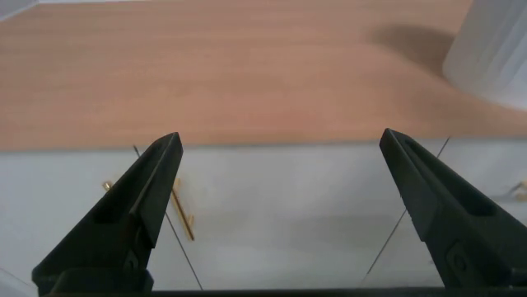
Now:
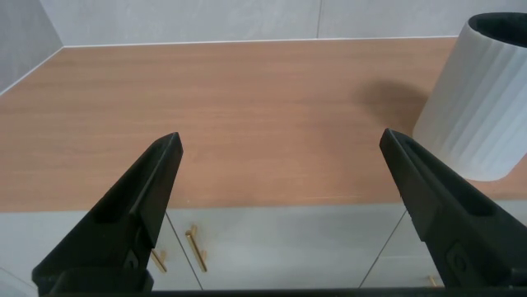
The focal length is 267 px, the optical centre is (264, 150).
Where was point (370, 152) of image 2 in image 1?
[393, 85]
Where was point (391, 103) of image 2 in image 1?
[412, 43]
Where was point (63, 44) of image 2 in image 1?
[39, 1]
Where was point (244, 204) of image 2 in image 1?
[235, 136]
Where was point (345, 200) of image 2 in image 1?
[366, 131]
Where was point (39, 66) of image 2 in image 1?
[7, 17]
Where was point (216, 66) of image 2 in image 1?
[209, 15]
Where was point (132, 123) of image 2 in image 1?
[105, 62]
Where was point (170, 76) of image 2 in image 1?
[155, 23]
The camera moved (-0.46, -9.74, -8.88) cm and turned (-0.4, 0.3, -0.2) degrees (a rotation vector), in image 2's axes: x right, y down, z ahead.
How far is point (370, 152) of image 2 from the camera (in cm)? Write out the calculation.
Same point in image 1: (393, 85)
Lens distortion: small
Without the rotation = (393, 85) rotated by (0.4, -0.3, 0.2) degrees = (392, 84)
Shift in y = 84 − 152 = -68 px
Pixels from centre = 84 − 150 = -66 px
Depth = (focal length × move down − pixels from centre × move ahead) / shift = (267 × (-9.74) − (-66) × (-8.88)) / (-68) = (-2600.58 − 586.08) / (-68) = -3186.66 / (-68) = 46.9 cm
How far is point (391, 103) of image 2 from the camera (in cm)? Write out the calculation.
Same point in image 1: (412, 43)
Lens distortion: small
Without the rotation = (412, 43) rotated by (0.4, -0.3, 0.2) degrees = (411, 42)
Shift in y = 42 − 103 = -61 px
Pixels from centre = 42 − 150 = -108 px
Depth = (focal length × move down − pixels from centre × move ahead) / shift = (267 × (-9.74) − (-108) × (-8.88)) / (-61) = (-2600.58 − 959.04) / (-61) = -3559.62 / (-61) = 58.4 cm
